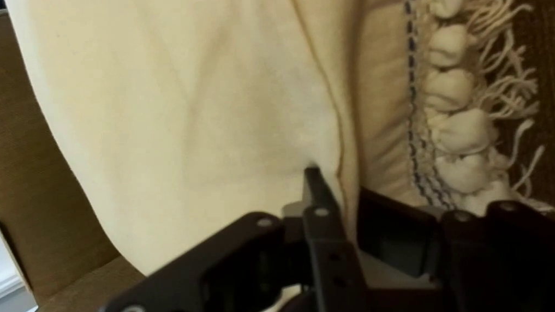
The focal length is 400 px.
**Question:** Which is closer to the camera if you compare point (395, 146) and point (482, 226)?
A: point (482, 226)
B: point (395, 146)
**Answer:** A

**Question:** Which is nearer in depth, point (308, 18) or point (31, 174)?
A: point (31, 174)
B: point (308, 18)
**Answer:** B

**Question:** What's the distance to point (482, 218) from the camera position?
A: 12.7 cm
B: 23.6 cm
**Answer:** A

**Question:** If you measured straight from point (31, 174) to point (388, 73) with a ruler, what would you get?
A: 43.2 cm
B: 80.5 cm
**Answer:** B

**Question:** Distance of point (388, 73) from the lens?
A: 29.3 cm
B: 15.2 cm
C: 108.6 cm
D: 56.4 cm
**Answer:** B

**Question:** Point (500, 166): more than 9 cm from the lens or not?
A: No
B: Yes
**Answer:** B

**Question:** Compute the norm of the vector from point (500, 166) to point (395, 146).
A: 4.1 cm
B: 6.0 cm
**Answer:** A

